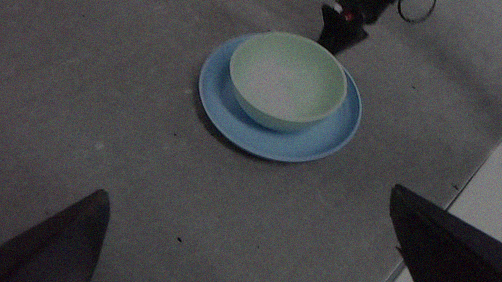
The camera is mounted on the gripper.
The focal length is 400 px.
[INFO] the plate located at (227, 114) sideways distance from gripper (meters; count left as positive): +0.030
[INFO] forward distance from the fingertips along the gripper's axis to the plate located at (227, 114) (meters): 0.341
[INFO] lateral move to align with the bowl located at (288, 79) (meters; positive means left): -0.048
